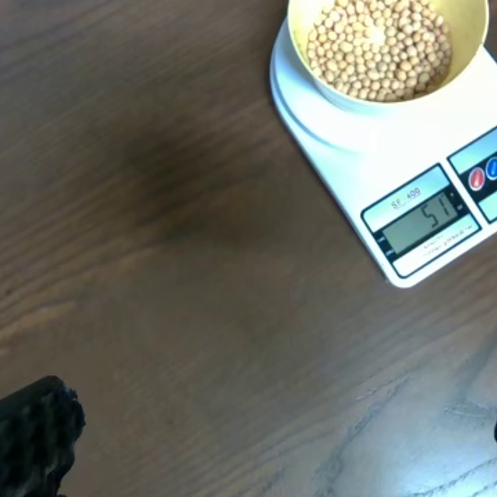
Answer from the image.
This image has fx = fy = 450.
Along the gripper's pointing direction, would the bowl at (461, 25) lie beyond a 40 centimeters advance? no
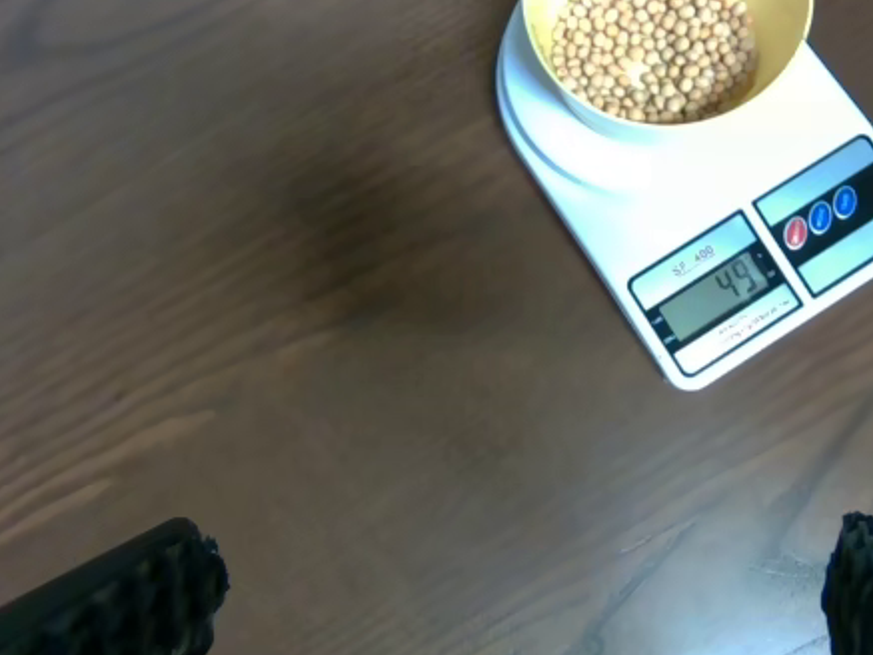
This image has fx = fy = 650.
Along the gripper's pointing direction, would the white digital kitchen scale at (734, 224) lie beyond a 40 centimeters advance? no
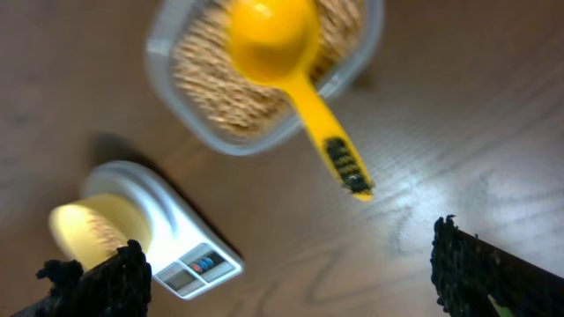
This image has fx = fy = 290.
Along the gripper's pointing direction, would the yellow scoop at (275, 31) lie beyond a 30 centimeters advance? no
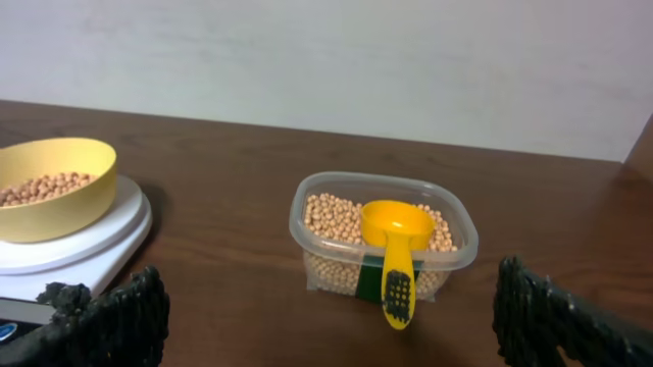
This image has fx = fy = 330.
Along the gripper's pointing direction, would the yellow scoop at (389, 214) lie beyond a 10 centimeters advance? yes
